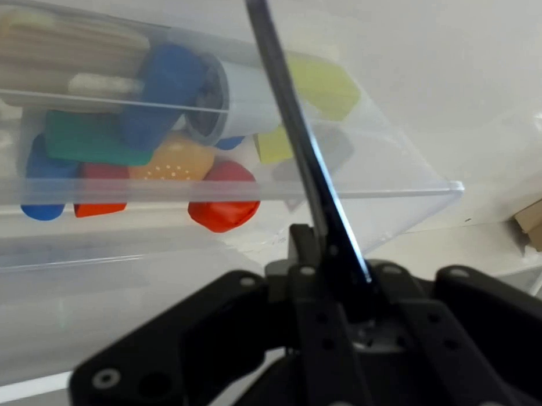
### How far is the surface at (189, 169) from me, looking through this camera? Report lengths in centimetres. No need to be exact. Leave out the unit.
31

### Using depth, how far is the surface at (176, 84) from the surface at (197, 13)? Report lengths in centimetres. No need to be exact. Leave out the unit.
4

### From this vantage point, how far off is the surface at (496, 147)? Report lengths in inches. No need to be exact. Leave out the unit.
21

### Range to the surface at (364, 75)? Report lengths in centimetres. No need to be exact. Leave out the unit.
31

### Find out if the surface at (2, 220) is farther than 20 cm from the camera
yes

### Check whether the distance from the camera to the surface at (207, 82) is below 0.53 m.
yes

